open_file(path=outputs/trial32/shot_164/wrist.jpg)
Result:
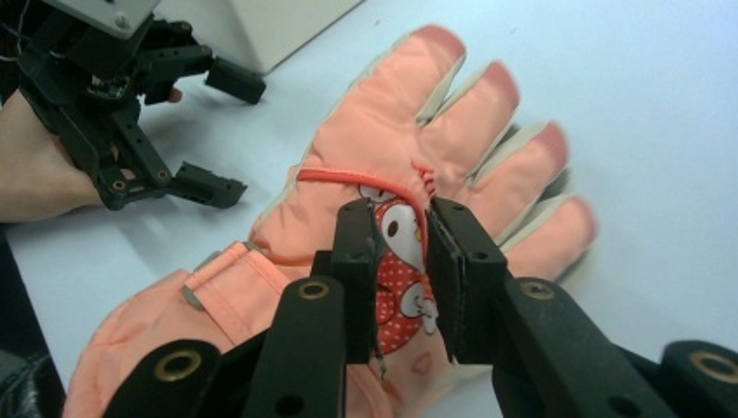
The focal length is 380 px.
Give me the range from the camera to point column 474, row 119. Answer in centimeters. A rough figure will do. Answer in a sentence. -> That's 16 centimetres.
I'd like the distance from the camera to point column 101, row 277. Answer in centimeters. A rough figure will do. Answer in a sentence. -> Point column 101, row 277 sits about 23 centimetres away.
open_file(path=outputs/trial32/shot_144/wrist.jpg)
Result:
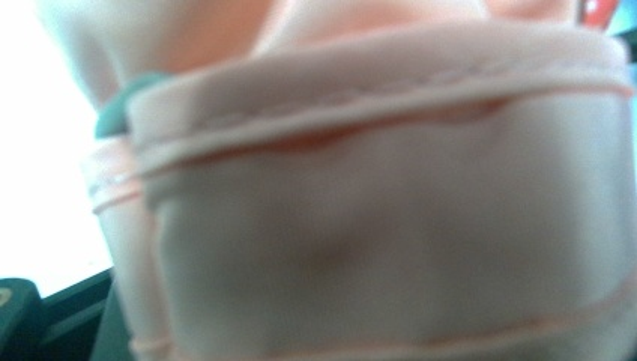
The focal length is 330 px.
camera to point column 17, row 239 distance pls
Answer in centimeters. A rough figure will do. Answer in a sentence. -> It's about 18 centimetres away.
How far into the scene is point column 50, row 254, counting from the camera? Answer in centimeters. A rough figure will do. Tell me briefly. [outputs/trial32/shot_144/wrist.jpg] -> 18 centimetres from the camera.
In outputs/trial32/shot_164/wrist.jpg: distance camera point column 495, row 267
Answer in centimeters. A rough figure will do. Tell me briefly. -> Approximately 8 centimetres.
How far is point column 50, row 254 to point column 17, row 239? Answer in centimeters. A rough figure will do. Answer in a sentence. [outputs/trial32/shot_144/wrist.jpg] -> They're about 2 centimetres apart.
